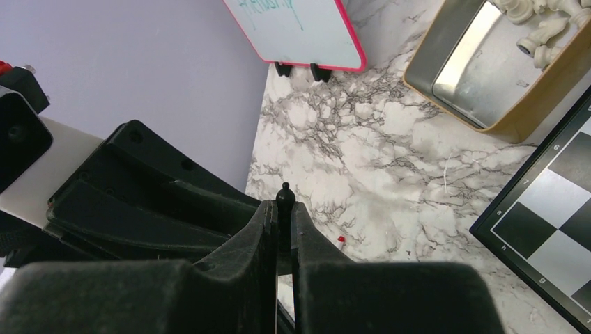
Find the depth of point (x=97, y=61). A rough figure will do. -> 0.62 meters
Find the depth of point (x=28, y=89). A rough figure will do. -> 0.15 meters
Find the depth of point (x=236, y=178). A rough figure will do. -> 0.82 meters
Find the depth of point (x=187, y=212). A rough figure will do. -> 0.19 meters
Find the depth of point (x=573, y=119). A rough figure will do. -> 0.21 meters
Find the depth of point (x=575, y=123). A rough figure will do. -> 0.21 meters
